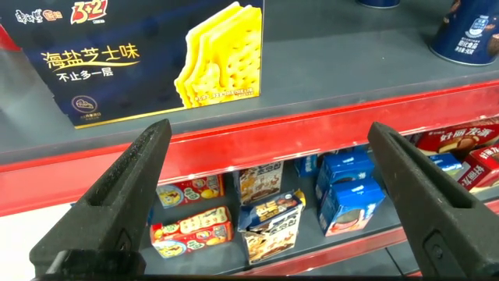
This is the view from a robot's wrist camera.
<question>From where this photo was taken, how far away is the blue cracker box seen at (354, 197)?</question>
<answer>489 millimeters or so.</answer>
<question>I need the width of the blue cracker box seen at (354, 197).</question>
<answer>130 millimeters or so.</answer>
